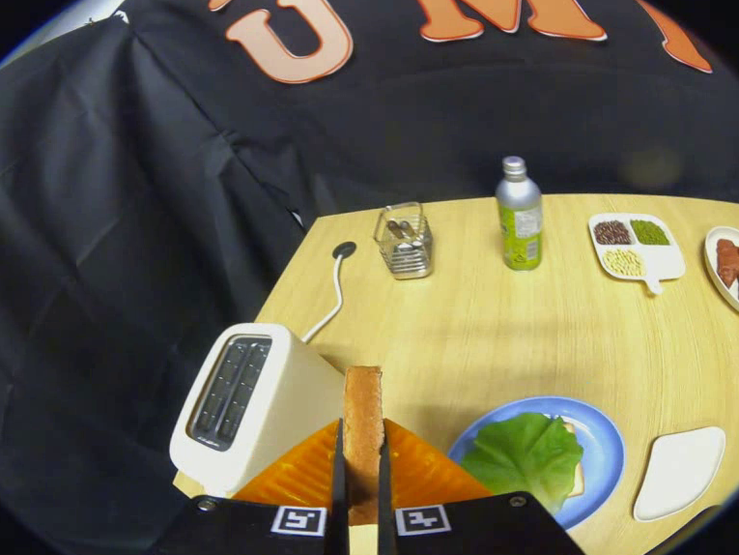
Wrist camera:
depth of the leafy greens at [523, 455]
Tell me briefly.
248 mm from the camera.

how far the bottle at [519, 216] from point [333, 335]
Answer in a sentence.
My estimate is 360 mm.

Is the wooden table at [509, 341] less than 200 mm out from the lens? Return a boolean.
false

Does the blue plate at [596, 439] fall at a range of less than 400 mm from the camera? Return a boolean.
true

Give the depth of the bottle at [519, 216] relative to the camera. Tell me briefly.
Close to 381 mm.

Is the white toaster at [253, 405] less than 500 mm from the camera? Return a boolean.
true

